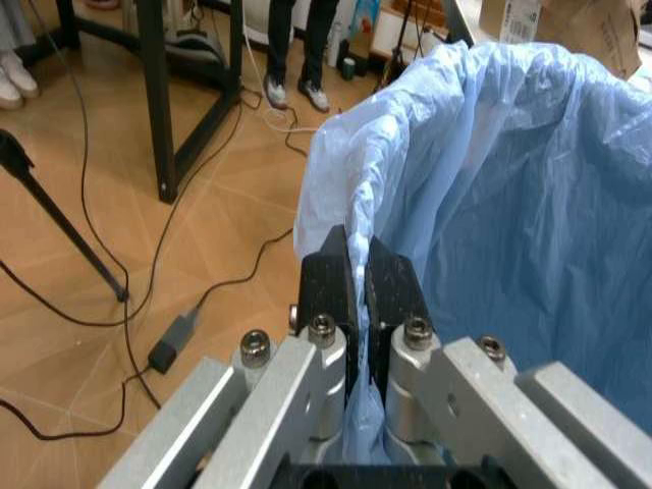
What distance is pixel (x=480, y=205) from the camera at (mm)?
193 mm
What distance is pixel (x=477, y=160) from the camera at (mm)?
176 mm
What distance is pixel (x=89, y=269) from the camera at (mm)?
1011 mm
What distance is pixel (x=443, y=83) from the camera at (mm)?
140 mm
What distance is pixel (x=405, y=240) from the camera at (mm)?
189 mm
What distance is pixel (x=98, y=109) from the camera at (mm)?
1494 mm
